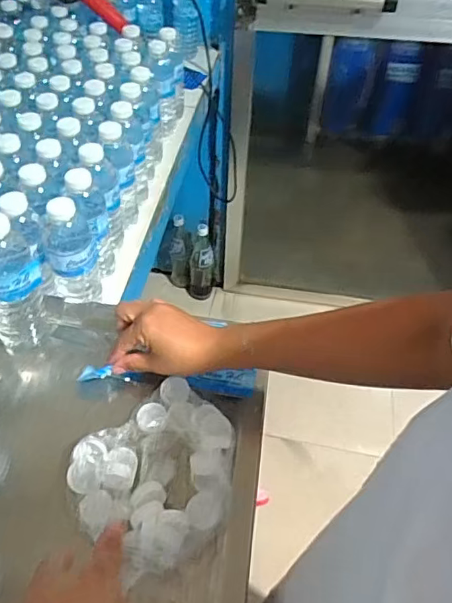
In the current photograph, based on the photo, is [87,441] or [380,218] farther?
[380,218]

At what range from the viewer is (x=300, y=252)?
206.4 centimetres

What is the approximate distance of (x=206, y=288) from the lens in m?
1.790

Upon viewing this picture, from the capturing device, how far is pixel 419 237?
2163 millimetres

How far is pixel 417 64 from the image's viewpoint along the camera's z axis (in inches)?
77.65

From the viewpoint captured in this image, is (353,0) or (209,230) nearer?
(353,0)

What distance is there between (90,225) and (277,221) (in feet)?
4.846

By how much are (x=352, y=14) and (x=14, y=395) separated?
3.299 ft

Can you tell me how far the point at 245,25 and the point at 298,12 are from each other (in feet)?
0.416

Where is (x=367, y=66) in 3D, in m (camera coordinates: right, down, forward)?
(0.549, -0.915, 1.978)

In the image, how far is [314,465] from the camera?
1.498 m

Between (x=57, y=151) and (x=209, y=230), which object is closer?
(x=57, y=151)

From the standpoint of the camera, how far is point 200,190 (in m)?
1.544

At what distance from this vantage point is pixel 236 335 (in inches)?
20.93

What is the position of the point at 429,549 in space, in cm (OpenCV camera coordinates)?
(9.4, 11.5, 25.5)

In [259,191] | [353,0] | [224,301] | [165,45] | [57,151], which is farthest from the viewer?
[259,191]

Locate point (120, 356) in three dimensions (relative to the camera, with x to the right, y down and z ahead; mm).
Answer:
(-113, 58, 555)

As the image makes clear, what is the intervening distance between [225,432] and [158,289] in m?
1.267

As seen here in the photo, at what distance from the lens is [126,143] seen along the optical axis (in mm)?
732

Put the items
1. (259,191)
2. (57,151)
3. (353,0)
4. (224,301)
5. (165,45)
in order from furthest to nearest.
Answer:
(259,191)
(224,301)
(353,0)
(165,45)
(57,151)

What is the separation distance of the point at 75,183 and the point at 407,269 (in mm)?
1813

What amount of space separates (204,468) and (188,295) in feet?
4.328

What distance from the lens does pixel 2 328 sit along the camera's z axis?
0.591m
